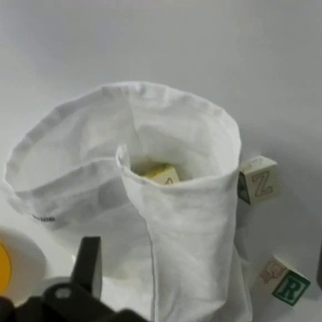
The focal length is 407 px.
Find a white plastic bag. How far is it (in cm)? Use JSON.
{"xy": [188, 234], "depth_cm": 27.5}
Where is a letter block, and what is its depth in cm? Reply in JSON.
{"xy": [165, 175], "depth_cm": 31.8}
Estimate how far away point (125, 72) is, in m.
0.32
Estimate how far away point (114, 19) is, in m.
0.31
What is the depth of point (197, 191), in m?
0.25
